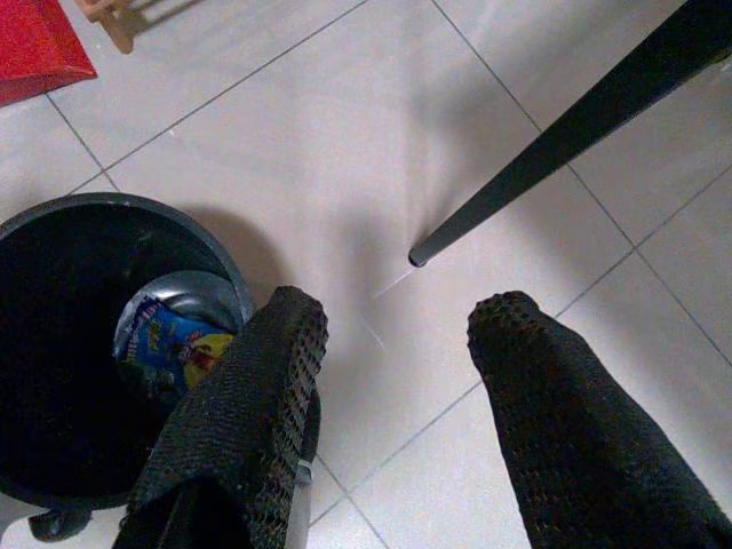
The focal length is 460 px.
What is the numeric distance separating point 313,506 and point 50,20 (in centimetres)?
73.8

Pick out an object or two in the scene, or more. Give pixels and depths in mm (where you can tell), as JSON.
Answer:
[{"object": "crumpled wrapper", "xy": [173, 336], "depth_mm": 611}, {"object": "black table leg", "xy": [561, 137]}]

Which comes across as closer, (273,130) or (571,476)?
(571,476)

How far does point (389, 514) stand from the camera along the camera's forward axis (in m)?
0.606

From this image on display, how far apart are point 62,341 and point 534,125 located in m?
0.671

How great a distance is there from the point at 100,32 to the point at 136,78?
0.292ft

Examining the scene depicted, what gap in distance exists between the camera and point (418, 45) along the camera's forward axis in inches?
26.36

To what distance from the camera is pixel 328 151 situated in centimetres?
64.6

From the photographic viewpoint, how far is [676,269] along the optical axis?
0.684m

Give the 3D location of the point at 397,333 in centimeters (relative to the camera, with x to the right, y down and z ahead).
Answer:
(4.5, 8.3, 62.9)

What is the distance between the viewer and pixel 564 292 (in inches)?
26.02

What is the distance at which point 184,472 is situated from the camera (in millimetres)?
56

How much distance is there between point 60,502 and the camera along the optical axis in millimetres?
368

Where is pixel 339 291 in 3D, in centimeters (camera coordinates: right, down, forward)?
(-3.4, 2.6, 62.7)

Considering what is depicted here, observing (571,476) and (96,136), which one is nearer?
(571,476)

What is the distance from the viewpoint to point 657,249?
68.2 centimetres

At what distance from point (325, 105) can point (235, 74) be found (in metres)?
0.132
